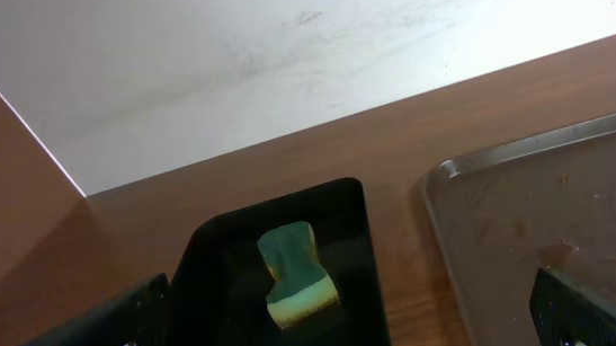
Input: In this wrist-cam shot, is the tray @ x=582, y=200 on the left or the right side of the fingers?
Output: Should be right.
Input: Along the approach vector, what's the offset from the TCP to the tray @ x=582, y=200?
Output: The tray @ x=582, y=200: 18.8 centimetres.
